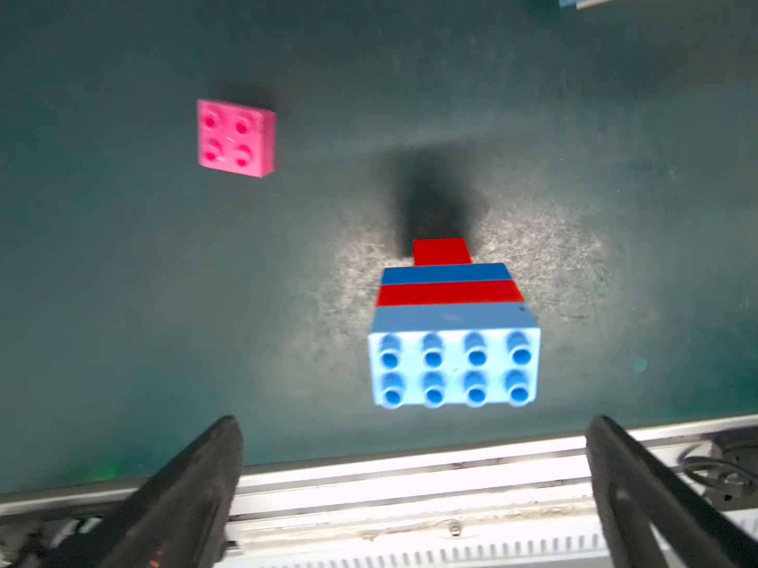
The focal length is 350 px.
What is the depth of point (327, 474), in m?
0.278
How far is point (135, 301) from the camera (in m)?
0.238
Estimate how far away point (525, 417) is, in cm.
26.0
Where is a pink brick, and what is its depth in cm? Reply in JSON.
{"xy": [234, 128], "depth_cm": 18.3}
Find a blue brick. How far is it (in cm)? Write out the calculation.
Location: (446, 353)
Opposite edges: (370, 357), (539, 354)
Size in pixels = sqrt((539 - 370)^2 + (357 - 354)^2) = 169 px
True size: about 6.2 cm
Depth = focal length * true size / size in pixels = 350 * 6.2 / 169 = 12.8 cm
